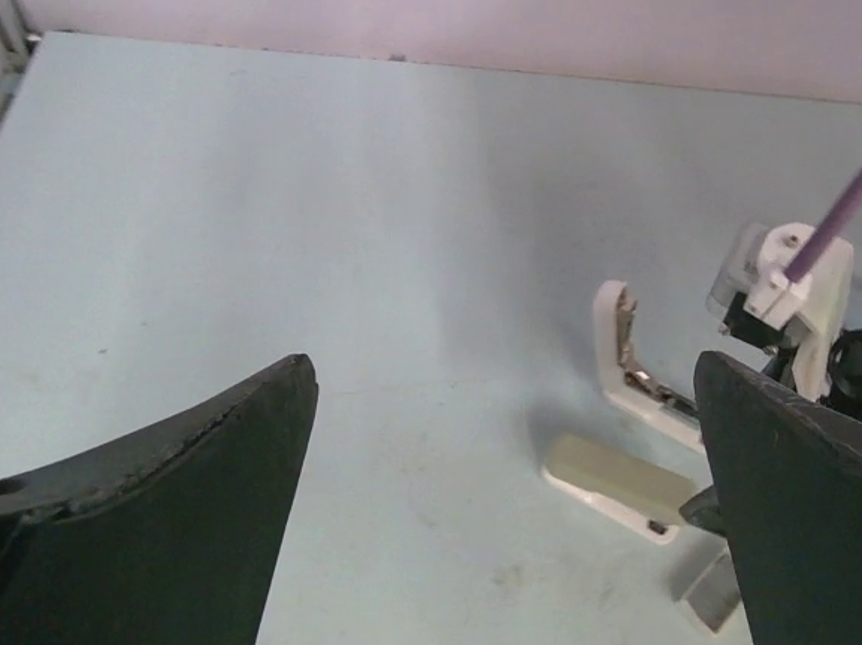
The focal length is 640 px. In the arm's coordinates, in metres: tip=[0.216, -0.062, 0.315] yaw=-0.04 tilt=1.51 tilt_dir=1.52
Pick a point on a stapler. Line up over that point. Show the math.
Stapler: pixel (616, 480)
Where the gripper would land: (413, 607)
Gap right in the image ≈ 0.128 m
Gap up in the image ≈ 0.078 m
Image right, in the arm's axes = (cos(yaw), sin(yaw)) = (cos(-0.04), sin(-0.04)) = (0.999, -0.040)
Image up, in the arm's axes = (-sin(yaw), cos(yaw)) = (0.040, 0.999)
Move = gap right × image right + gap up × image up = 0.128 × (0.999, -0.040) + 0.078 × (0.040, 0.999) = (0.131, 0.073) m
Target = tip + move = (0.216, -0.062) + (0.131, 0.073) = (0.347, 0.011) m
Length of the move = √(0.131² + 0.073²) = 0.150 m
Lined up before moving (within 0.02 m)? 0.150 ≥ 0.02, so no
